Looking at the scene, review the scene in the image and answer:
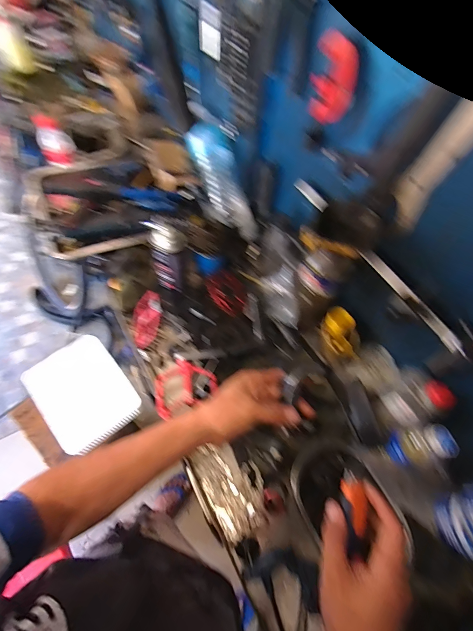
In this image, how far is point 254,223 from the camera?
788mm

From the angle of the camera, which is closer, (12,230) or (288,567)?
(288,567)

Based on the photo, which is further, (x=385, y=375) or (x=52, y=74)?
(x=52, y=74)

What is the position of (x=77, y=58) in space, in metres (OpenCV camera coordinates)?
(-0.674, -1.091, 1.296)

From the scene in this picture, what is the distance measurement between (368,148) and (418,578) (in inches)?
25.86

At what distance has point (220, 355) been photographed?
24.24 inches

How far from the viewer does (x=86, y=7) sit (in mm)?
1289

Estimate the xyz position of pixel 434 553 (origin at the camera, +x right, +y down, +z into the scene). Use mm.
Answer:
(318, 381, 489)

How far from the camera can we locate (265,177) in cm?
68.6

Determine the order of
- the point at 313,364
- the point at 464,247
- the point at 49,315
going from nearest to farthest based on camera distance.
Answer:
the point at 464,247
the point at 313,364
the point at 49,315

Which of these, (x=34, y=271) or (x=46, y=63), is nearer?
(x=46, y=63)

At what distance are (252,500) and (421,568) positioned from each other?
280 millimetres

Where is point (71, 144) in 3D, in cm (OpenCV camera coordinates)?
(-44.4, -46.2, 82.4)

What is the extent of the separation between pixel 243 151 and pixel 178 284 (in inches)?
13.76

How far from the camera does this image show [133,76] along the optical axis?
1034mm

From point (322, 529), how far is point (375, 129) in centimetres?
50.4

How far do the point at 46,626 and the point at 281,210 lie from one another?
702 millimetres

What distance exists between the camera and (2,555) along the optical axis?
259 mm

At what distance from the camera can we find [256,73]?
57.8cm

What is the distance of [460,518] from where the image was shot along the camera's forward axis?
1.560ft

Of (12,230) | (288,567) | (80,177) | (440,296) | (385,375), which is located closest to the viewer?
(440,296)

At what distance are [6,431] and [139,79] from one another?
1538 millimetres

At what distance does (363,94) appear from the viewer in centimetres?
40.6
